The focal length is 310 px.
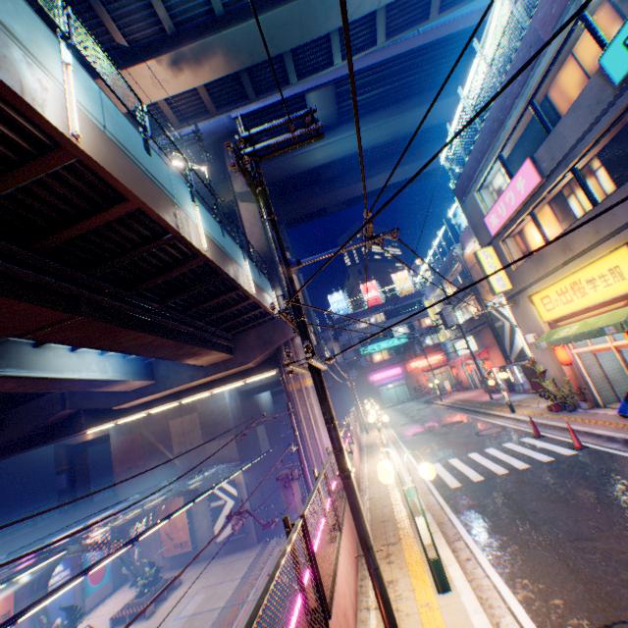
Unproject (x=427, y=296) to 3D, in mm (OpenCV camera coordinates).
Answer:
(14381, -2179, 39844)

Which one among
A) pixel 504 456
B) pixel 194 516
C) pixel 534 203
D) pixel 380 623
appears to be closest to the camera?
pixel 380 623

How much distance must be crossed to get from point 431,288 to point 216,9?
31.1m

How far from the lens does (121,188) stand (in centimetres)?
716

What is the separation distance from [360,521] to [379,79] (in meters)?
30.2

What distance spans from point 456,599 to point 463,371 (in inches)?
1336

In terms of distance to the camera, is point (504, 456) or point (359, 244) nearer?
point (359, 244)

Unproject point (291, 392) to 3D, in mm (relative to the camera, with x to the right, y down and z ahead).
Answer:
(-1374, 4856, 19547)

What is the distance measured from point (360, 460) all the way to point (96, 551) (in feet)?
80.3

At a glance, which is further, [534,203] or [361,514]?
[534,203]

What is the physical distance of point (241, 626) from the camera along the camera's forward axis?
16.3 metres

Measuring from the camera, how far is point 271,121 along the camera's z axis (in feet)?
84.6

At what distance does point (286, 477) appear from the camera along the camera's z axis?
13.5 metres

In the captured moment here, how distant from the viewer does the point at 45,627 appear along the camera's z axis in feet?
63.3

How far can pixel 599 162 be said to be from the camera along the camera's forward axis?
10047 mm

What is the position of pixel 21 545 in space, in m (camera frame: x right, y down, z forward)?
(-19.25, 15.19, 20.64)

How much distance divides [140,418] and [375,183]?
114ft

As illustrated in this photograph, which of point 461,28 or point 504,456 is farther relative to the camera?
point 461,28

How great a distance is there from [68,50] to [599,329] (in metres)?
16.2

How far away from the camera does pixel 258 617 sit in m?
2.34

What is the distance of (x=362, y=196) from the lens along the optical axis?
40125 mm

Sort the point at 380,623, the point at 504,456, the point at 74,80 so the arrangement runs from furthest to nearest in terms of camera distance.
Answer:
the point at 504,456 > the point at 74,80 > the point at 380,623

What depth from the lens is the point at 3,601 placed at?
61.6 ft
